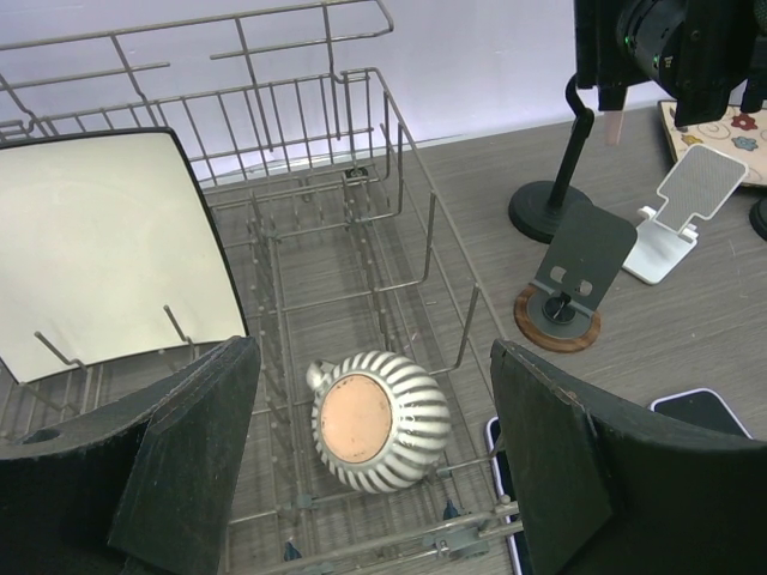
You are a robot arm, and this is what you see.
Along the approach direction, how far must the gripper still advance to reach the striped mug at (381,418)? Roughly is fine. approximately 5 cm
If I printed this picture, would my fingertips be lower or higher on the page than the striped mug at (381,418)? higher
